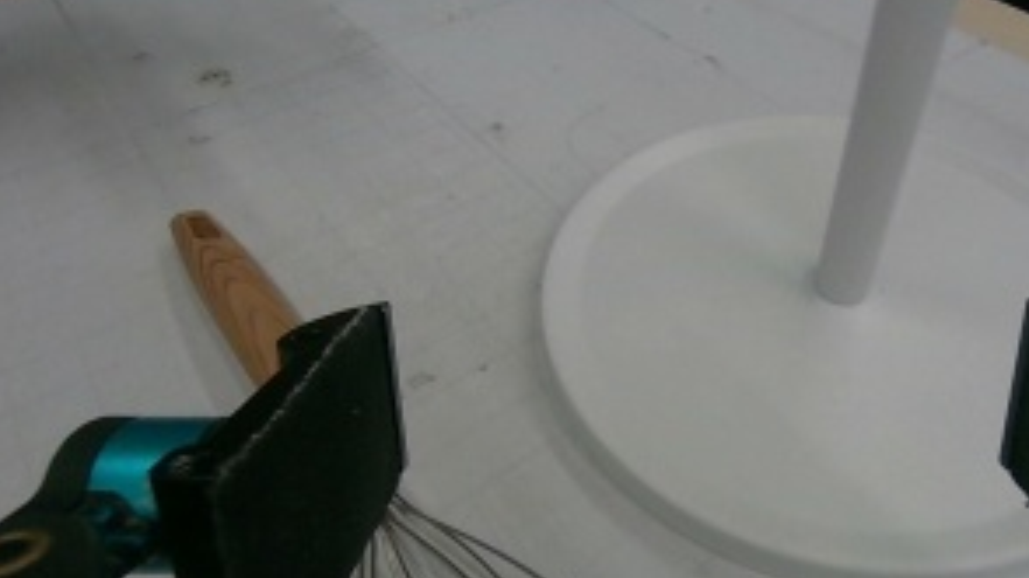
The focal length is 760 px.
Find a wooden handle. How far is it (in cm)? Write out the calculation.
Pixel: (250, 306)
Edge pixels: (209, 305), (262, 271)
Span in the image = √((262 - 209)² + (305 - 271)²) = 63 px
Actual span ≈ 2.0 cm
Depth = focal length · actual span / span in the image = 760 · 2.0 / 63 = 24.1 cm
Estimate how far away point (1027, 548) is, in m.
0.198
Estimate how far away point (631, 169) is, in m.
0.309
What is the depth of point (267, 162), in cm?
33.5
